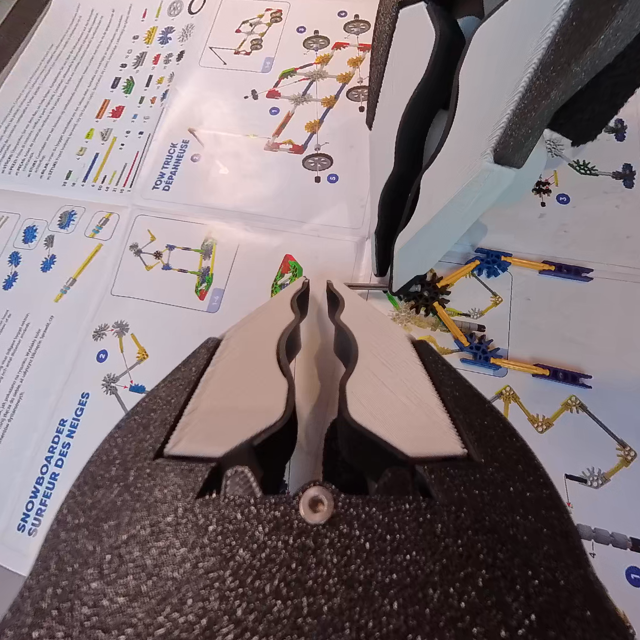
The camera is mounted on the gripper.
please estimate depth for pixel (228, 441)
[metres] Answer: 0.07
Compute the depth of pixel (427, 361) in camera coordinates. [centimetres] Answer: 9
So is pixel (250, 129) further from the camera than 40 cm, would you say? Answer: no
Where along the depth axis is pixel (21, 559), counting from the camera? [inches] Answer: 6
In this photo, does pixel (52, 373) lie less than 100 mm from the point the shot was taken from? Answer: no
